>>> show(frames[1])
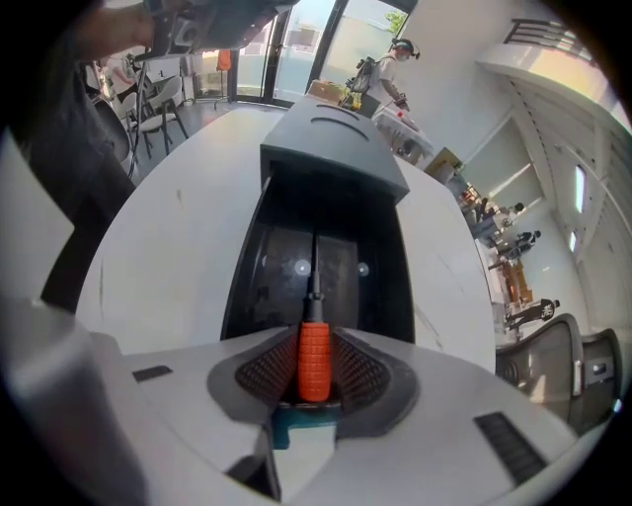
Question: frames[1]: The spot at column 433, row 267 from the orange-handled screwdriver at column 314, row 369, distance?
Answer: 23.9 cm

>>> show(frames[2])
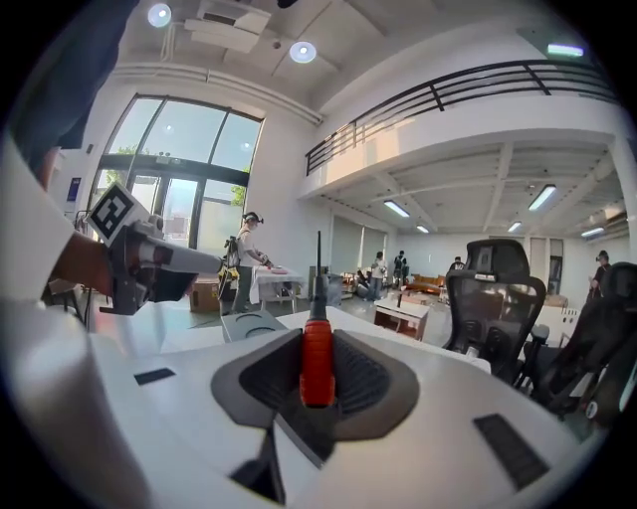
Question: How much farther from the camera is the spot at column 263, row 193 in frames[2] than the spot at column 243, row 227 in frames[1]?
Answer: 290.4 cm

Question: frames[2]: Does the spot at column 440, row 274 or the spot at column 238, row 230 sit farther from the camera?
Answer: The spot at column 440, row 274

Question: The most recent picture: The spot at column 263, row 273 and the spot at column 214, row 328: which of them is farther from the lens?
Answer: The spot at column 263, row 273

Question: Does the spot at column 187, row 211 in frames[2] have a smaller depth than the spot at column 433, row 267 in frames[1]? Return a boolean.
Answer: False

